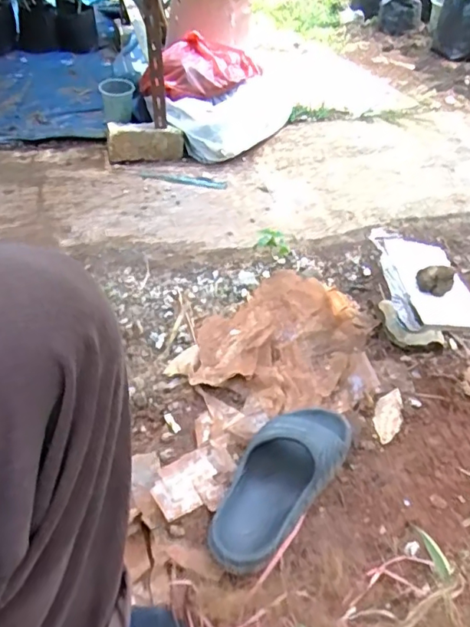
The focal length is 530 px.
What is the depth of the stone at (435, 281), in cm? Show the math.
Opposite edges: (415, 281), (454, 281)
Real size across the view ~ 6.6 cm
Size in pixels = 454 - 415 = 39 px
Depth = focal length * real size / size in pixels = 530 * 6.6 / 39 = 89.7 cm
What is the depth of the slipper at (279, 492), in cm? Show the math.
Opposite edges: (330, 411), (216, 561)
Real size across the view ~ 25.5 cm
Size in pixels = sqrt((330 - 216)**2 + (561 - 411)**2) = 188 px
Depth = focal length * real size / size in pixels = 530 * 25.5 / 188 = 71.9 cm
